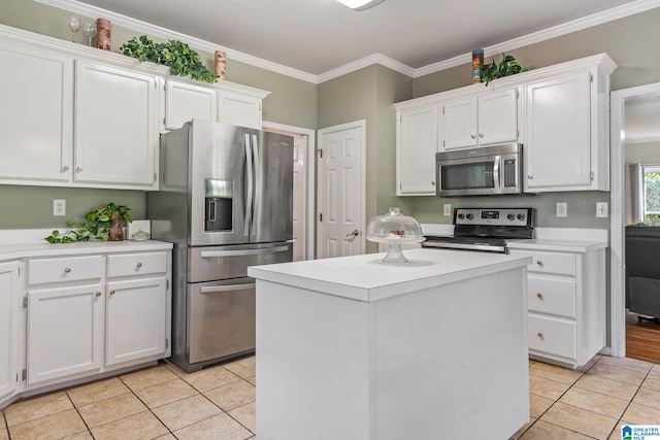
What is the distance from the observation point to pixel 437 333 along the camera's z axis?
4.87ft

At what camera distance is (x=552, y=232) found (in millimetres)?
3369

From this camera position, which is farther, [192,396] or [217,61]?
[217,61]

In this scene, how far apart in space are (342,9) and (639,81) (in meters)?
2.29

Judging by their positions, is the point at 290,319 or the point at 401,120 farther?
the point at 401,120

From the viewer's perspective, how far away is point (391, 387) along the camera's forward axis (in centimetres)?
129

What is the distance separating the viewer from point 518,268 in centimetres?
196

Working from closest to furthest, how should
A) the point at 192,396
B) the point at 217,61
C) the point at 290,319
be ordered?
the point at 290,319, the point at 192,396, the point at 217,61

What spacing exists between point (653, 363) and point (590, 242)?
969 millimetres

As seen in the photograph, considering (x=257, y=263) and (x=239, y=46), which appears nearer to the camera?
(x=257, y=263)

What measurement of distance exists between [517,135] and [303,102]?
2295mm

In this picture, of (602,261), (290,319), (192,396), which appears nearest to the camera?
(290,319)

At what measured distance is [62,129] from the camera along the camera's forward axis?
2729 millimetres

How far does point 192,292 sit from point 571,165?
2.93m

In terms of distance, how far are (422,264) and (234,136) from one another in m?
1.89

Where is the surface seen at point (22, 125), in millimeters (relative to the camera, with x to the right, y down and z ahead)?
(-1968, -607, 2580)

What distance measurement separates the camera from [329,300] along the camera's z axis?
135cm

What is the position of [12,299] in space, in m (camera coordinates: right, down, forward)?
(-1.79, 0.45, 2.28)

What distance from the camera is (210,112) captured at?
3445 mm

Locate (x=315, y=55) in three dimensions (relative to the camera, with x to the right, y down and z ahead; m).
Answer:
(-0.15, -1.64, 4.01)

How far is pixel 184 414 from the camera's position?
2246mm

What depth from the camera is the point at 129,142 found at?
301 cm

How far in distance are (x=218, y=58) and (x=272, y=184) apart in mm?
1338
